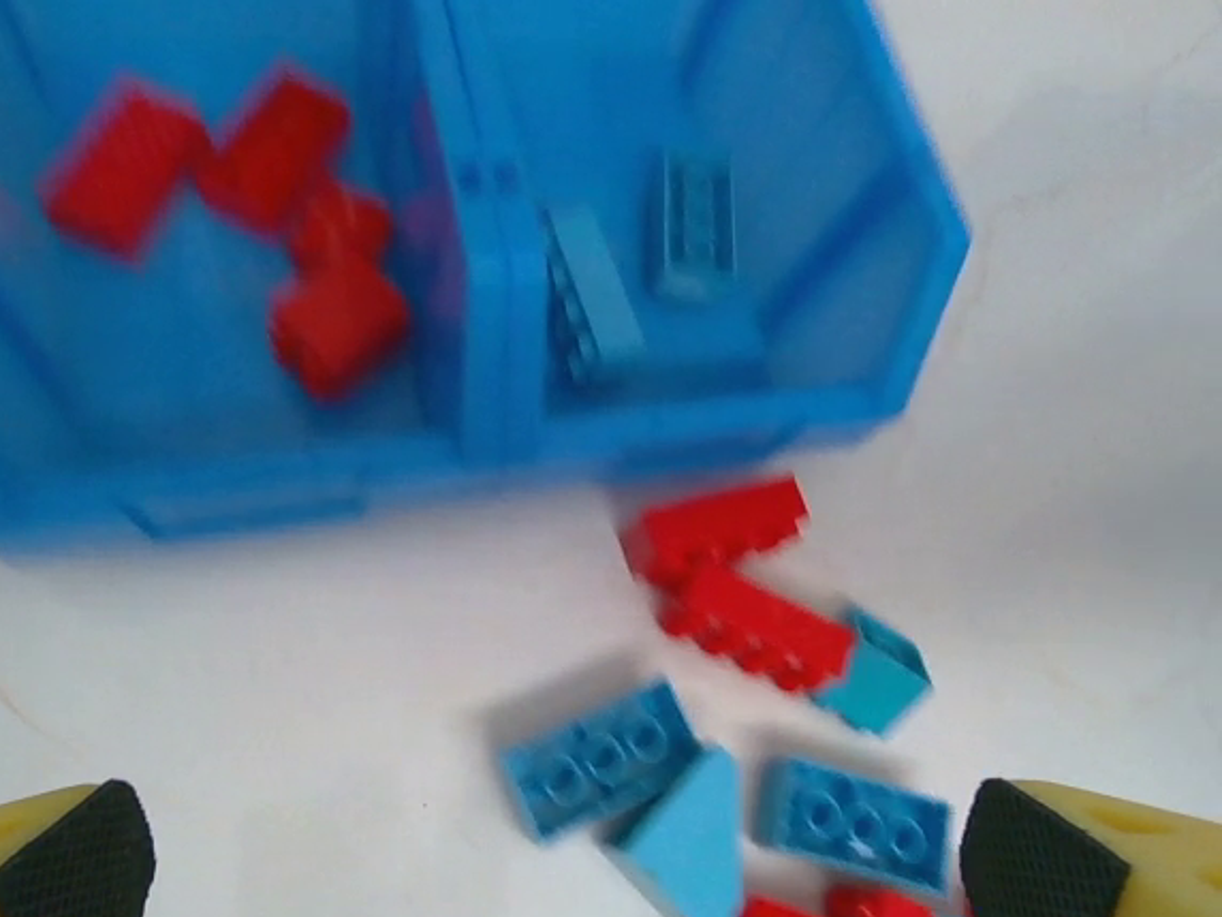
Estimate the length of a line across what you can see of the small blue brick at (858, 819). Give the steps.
Actual size ≈ 3.3 cm
Opposite edges: (843, 873), (870, 781)
Apparent size = √((870 - 843)² + (873 - 781)²) = 96 px
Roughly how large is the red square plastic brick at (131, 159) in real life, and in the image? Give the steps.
Actual size ≈ 6.4 cm
Opposite edges: (78, 239), (169, 102)
Apparent size = √((169 - 78)² + (239 - 102)²) = 164 px
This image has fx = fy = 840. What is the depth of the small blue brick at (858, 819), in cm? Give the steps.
Depth = focal length × actual size / apparent size = 840 × 3.3 / 96 = 28.9 cm
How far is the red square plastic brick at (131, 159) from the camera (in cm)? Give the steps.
Depth = focal length × actual size / apparent size = 840 × 6.4 / 164 = 32.8 cm
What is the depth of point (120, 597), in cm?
28.3
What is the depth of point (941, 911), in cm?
30.6
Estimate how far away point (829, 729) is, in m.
0.321
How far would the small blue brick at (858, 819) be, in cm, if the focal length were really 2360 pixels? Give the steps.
Depth = focal length × actual size / apparent size = 2360 × 3.3 / 96 = 81.1 cm
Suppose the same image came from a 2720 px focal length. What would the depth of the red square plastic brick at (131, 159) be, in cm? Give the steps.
Depth = focal length × actual size / apparent size = 2720 × 6.4 / 164 = 106.1 cm
